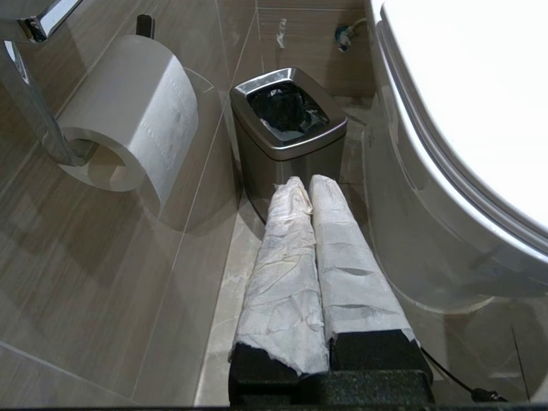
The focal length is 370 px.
Question: Which of these two is further from the camera: the spot at (205, 227), the spot at (294, 115)?
Answer: Farther: the spot at (294, 115)

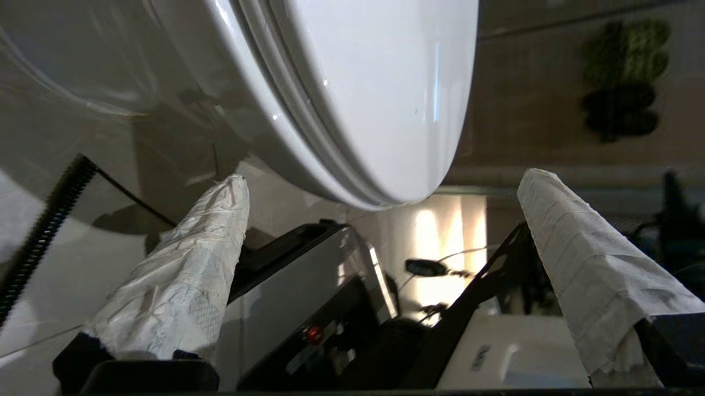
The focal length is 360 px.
Question: Which of these two is further from the camera: the spot at (63, 328), the spot at (559, 366)?
Answer: Farther: the spot at (63, 328)

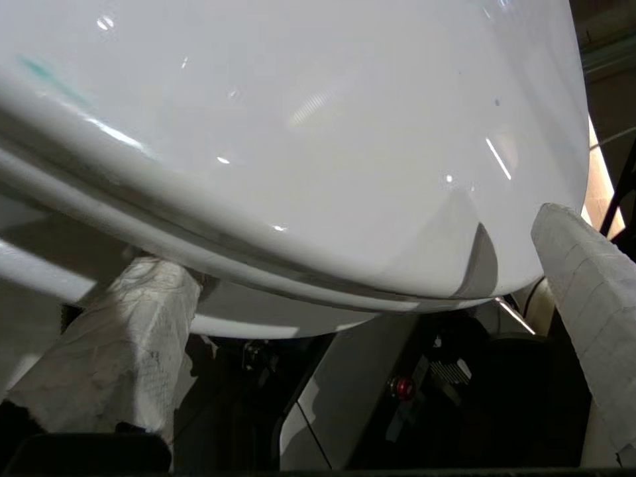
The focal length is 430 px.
Question: Which of these two is further from the camera: the spot at (30, 307), the spot at (248, 408)?
Answer: Farther: the spot at (30, 307)

